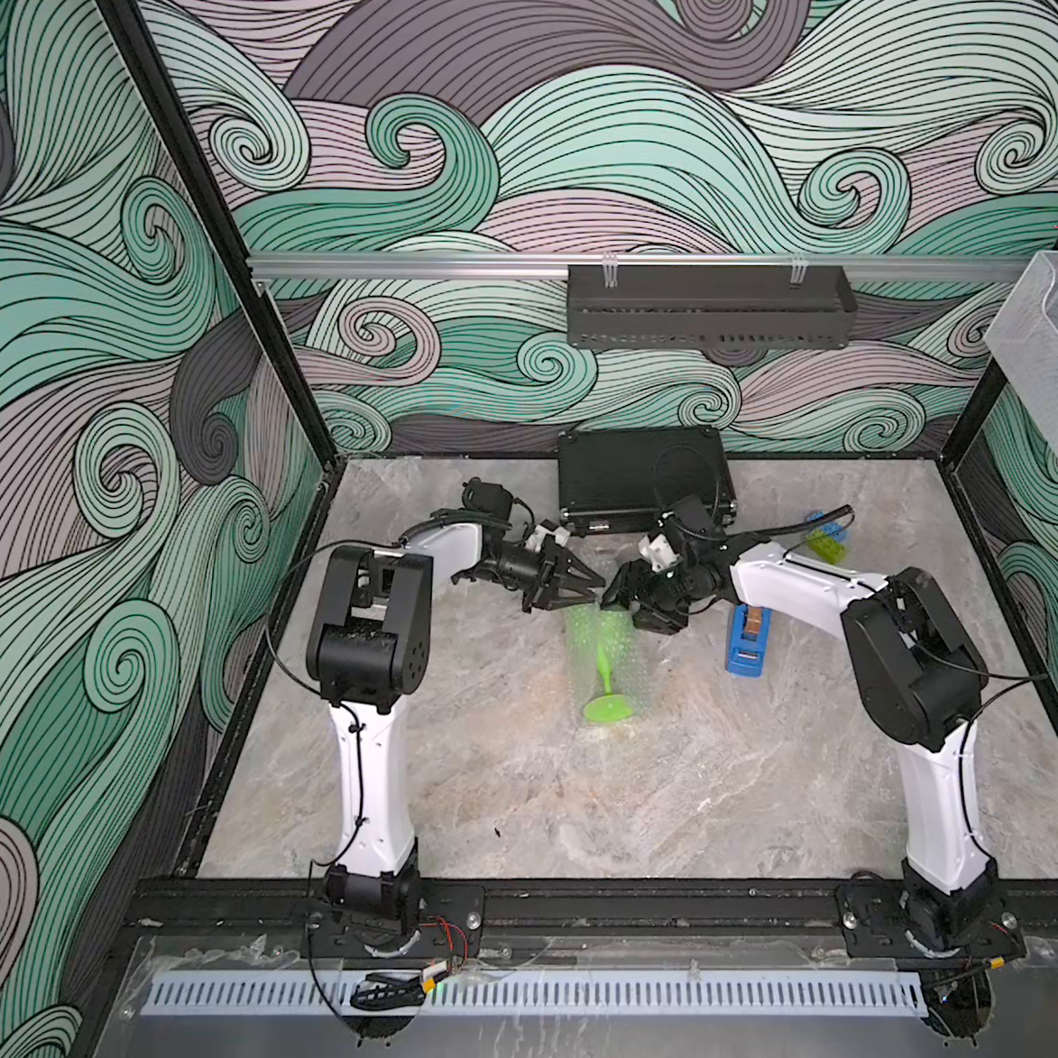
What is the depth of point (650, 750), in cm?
88.3
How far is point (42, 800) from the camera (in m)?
0.653
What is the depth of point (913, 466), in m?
1.230
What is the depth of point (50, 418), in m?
0.660
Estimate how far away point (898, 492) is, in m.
1.191
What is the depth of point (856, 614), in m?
0.554
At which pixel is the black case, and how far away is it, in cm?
(646, 493), 81.6 cm
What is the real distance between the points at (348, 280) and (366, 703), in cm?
69.9
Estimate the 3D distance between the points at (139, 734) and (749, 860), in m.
0.751
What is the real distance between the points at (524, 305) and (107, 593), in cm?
67.4
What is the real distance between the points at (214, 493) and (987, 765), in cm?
113.0
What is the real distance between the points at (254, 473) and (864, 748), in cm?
99.3
